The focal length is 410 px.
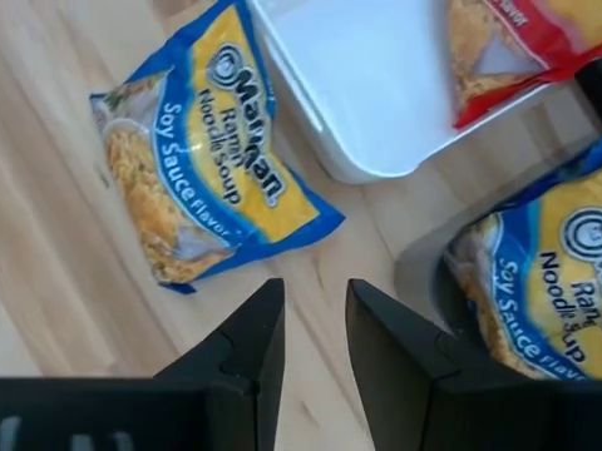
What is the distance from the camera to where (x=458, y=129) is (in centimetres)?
27.0

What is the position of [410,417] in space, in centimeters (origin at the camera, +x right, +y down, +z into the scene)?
(1.8, 3.1, 6.6)

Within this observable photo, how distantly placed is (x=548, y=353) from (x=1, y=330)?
0.313 metres

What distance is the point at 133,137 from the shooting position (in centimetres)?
21.6

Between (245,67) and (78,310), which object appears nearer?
(245,67)

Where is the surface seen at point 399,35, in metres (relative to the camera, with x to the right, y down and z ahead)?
(0.066, -0.128, 0.274)

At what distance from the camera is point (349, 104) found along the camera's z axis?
0.268 m

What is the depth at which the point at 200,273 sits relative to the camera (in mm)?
229

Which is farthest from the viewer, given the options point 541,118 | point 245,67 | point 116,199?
point 541,118

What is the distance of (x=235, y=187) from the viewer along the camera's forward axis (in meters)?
0.203

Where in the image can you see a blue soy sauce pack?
(202, 157)

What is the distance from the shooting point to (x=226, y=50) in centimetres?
20.5

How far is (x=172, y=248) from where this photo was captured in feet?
0.707

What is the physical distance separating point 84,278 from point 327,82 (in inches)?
7.99

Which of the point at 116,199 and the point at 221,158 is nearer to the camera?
the point at 221,158

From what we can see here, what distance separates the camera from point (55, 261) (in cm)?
24.6

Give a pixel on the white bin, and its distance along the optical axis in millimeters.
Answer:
(373, 89), 270 millimeters

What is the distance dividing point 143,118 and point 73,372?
16.4 cm

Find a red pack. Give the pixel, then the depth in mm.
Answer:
(524,38), 217 mm

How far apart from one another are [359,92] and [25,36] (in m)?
0.224
